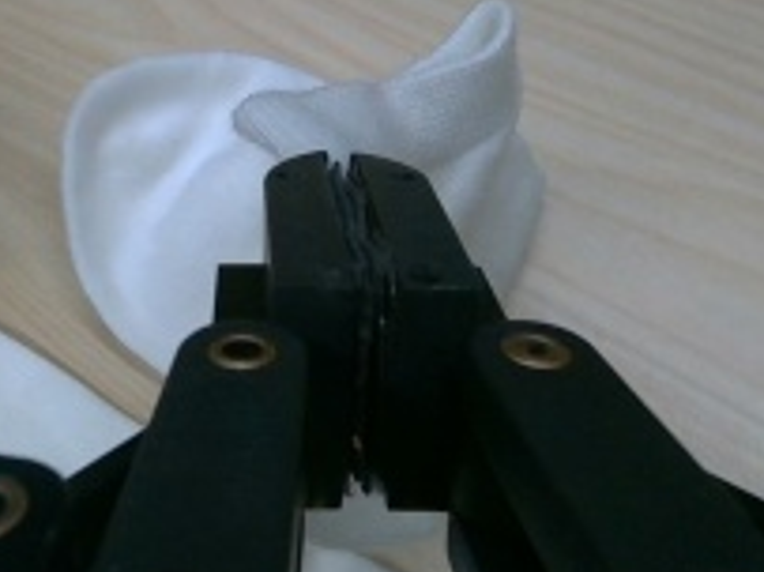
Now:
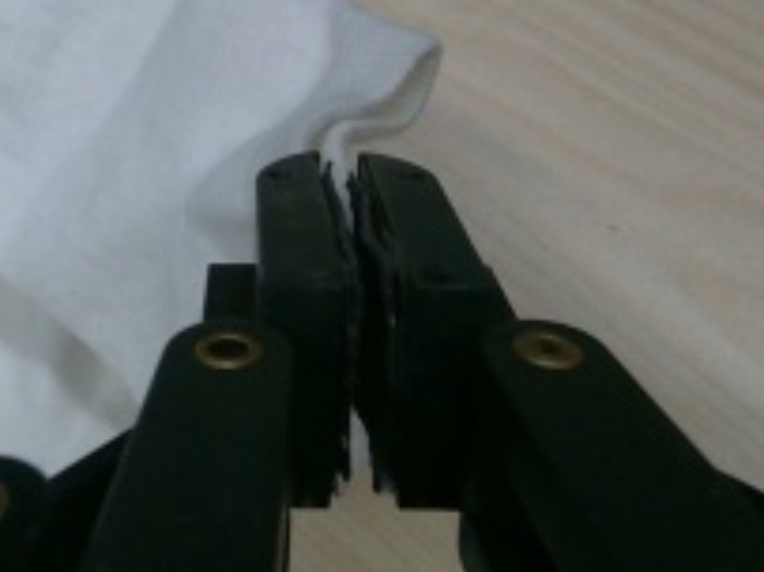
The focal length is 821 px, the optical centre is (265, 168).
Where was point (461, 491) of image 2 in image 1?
on the gripper
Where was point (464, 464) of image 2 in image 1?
on the gripper
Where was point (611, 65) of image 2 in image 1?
out of view
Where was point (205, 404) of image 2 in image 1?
on the gripper
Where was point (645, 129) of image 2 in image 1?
out of view
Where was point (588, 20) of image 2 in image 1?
out of view
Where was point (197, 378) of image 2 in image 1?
on the gripper
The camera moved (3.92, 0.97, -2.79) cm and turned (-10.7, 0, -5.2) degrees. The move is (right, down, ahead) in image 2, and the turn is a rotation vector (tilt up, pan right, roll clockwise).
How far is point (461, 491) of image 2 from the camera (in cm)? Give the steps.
In image 1: it moves with the camera, so can't triangulate
Depth by eye ≈ 7.6 cm
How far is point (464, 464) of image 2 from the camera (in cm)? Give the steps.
In image 1: it moves with the camera, so can't triangulate
Depth by eye ≈ 7.5 cm
